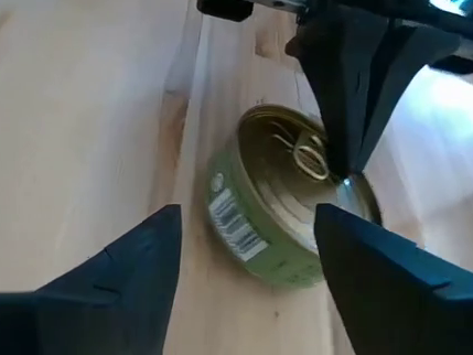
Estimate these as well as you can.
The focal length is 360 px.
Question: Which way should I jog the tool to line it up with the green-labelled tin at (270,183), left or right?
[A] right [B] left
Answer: A

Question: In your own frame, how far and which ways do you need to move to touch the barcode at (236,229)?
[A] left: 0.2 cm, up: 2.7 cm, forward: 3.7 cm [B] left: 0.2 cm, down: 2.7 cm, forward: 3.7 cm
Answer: B

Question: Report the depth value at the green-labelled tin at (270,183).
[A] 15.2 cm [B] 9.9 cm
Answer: A

